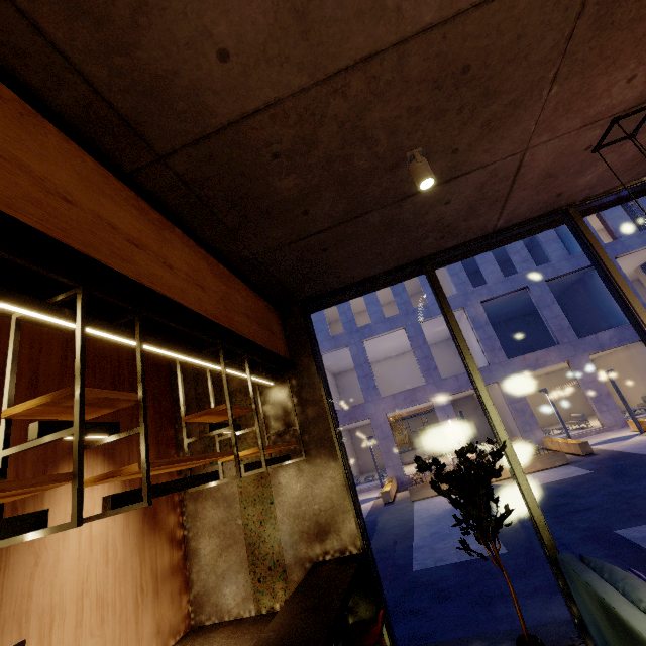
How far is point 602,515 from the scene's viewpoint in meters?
7.14

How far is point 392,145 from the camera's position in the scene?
9.05 ft

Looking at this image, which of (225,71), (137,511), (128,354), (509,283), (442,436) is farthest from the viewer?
(442,436)

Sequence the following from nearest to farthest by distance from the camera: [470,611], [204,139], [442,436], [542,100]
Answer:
[204,139] < [542,100] < [470,611] < [442,436]

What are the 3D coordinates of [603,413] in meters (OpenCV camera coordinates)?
(15.14, 4.88, 17.45)

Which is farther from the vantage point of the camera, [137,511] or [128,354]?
[128,354]

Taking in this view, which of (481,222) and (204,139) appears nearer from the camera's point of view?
(204,139)

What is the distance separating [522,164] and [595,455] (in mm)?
14391

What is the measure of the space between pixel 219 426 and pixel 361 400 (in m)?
26.9

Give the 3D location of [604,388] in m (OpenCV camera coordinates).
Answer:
(15.46, 3.58, 17.77)

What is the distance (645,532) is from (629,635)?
18.3ft

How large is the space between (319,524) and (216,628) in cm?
170

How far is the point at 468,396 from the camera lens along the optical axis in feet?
87.5

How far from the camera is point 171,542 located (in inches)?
167

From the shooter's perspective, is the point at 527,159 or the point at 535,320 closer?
the point at 527,159

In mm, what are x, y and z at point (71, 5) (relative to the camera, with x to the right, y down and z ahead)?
(-1195, -1507, 1533)

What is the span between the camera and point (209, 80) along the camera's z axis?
1.96 m

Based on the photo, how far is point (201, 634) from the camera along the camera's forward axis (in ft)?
12.6

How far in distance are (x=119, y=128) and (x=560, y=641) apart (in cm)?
597

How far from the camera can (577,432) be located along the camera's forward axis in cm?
1783

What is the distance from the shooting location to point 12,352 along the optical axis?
5.89 feet

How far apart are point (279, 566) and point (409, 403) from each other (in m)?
17.3

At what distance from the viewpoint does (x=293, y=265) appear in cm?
408
